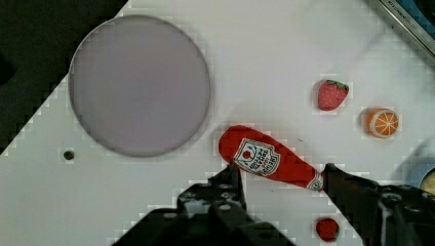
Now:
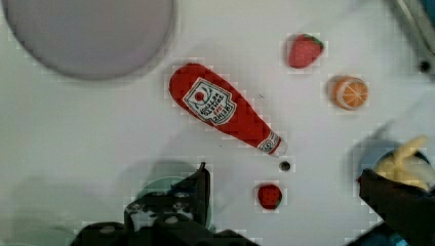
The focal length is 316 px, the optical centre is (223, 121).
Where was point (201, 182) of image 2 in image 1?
on the gripper
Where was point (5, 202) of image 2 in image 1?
out of view
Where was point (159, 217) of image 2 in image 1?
on the gripper
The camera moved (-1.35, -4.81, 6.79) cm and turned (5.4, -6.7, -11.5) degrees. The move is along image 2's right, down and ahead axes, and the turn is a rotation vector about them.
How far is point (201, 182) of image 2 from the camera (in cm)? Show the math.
Match in image 1: it moves with the camera, so can't triangulate
Depth by eye ≈ 13.5 cm
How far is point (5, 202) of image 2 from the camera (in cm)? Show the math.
Match in image 1: out of view, so can't triangulate
Depth by eye ≈ 50.0 cm
